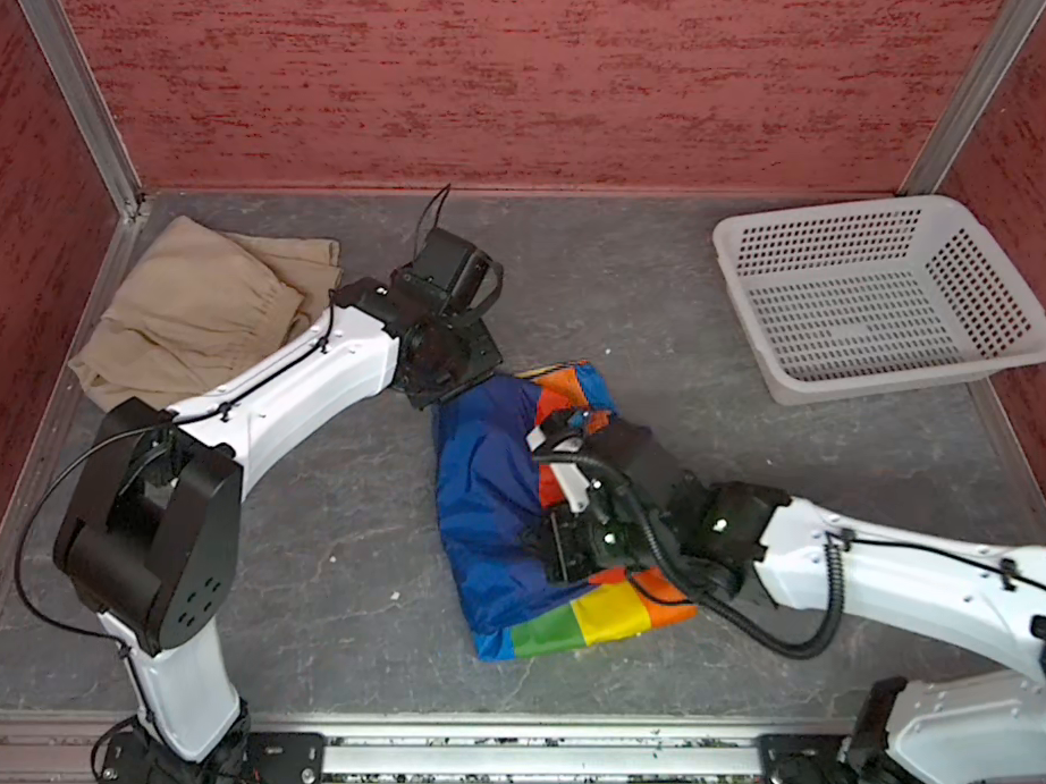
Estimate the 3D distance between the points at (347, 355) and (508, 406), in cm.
36.9
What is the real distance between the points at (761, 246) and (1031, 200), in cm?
32.7
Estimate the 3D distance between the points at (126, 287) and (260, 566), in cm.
42.7
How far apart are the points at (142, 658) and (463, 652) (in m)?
0.378
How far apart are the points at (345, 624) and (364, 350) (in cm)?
39.4
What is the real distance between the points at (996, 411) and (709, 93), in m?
0.564
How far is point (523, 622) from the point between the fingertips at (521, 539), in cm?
7.9
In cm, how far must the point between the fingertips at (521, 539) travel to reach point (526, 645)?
9.9
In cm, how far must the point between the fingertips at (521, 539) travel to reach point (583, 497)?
10.4
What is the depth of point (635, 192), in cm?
126.4
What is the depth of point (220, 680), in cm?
62.5
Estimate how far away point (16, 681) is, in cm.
80.4
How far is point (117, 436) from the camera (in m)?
0.461
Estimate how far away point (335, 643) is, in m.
0.833
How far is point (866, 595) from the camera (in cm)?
53.8
